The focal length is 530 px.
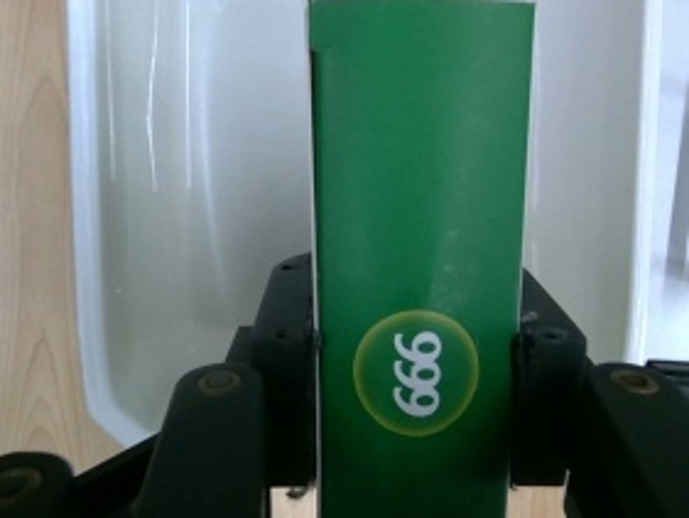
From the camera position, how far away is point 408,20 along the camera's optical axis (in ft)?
0.228

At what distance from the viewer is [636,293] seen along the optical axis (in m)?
0.176

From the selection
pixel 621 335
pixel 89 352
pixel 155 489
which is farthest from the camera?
pixel 621 335

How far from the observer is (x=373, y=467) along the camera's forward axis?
8.0 cm

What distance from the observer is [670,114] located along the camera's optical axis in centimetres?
28.3

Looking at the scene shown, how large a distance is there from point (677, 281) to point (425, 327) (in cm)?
27.6

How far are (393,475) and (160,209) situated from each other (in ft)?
0.724

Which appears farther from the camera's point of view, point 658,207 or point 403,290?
point 658,207

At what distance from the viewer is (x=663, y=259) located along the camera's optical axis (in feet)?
0.946

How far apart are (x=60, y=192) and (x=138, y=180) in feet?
0.127

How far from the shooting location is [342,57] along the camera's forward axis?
0.232 feet

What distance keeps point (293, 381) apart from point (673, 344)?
0.949 ft

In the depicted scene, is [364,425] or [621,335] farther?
[621,335]

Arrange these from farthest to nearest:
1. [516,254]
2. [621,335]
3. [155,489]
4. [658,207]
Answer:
[658,207] → [621,335] → [516,254] → [155,489]

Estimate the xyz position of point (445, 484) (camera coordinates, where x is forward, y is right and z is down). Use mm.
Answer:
(80, 15, 34)

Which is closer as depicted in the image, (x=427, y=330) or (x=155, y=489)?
(x=155, y=489)

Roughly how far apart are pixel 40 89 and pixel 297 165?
0.421 ft

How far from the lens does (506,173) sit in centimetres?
7.3

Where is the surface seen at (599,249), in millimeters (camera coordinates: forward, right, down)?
(194, 94, -4)

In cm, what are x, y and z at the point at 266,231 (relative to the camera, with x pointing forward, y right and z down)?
(27.9, -4.1, -1.4)

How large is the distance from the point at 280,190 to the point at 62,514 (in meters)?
0.231

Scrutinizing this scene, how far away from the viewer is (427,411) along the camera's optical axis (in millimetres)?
78

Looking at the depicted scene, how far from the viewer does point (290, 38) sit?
0.897ft
